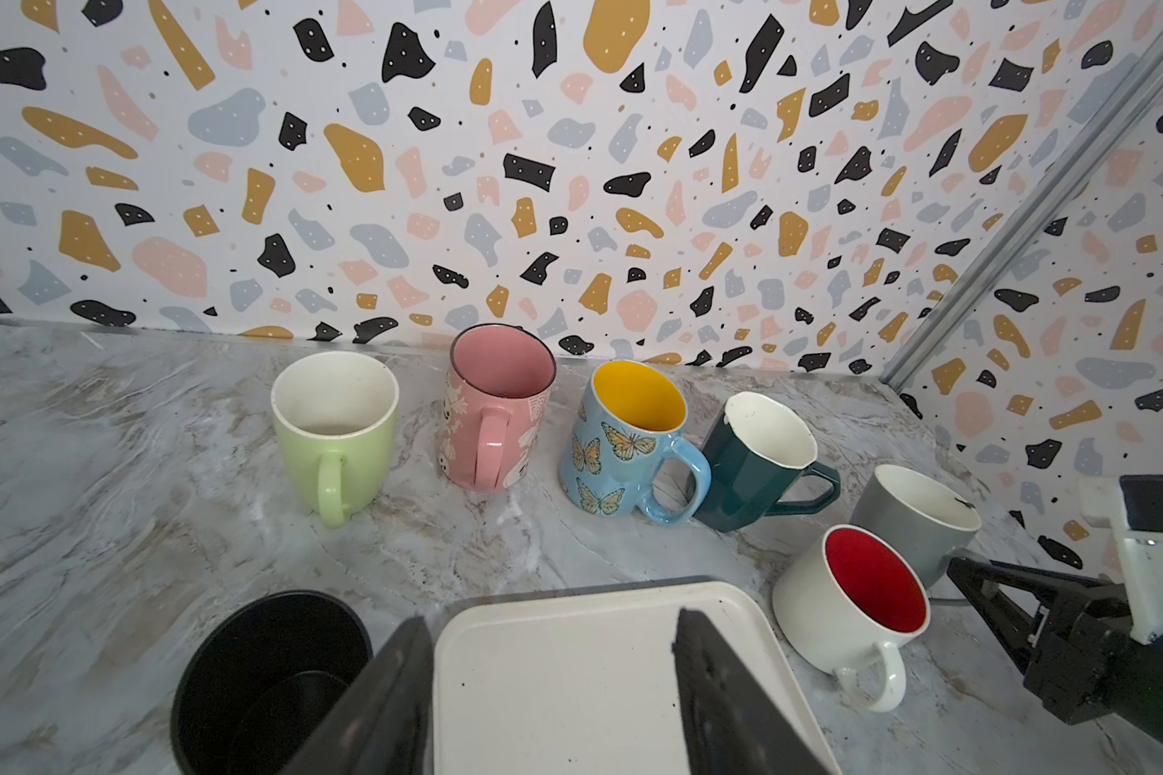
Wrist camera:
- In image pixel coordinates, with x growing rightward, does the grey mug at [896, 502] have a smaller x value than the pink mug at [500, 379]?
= no
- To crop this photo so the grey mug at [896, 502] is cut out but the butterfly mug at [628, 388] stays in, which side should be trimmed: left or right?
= right
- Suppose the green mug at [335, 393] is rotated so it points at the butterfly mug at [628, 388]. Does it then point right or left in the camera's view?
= right
